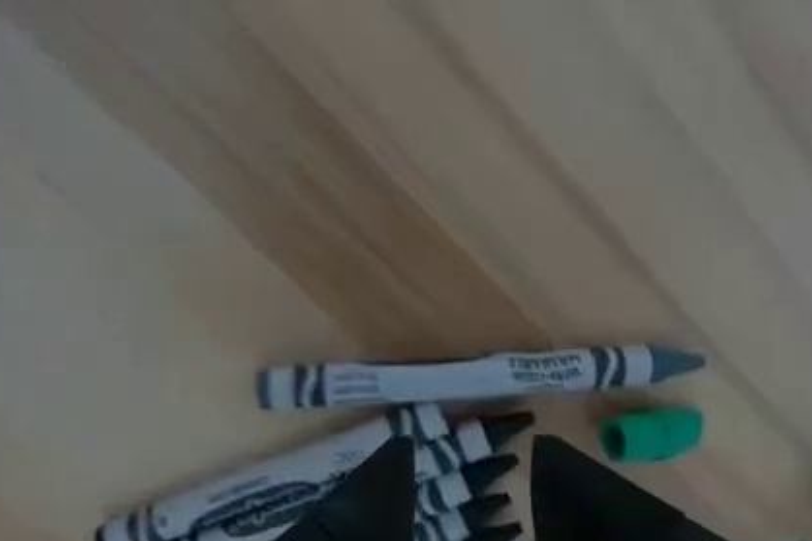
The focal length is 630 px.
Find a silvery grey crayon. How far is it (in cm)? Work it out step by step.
Pixel: (297, 386)
Endpoints: (258, 390), (705, 364)
Apparent size = √((705 − 258)² + (390 − 364)²) = 448 px
True size ≈ 9.4 cm
Depth = focal length × true size ÷ apparent size = 630 × 9.4 ÷ 448 = 13.2 cm
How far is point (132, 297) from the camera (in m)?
0.125
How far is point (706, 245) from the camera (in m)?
0.126
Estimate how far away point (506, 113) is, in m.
0.116
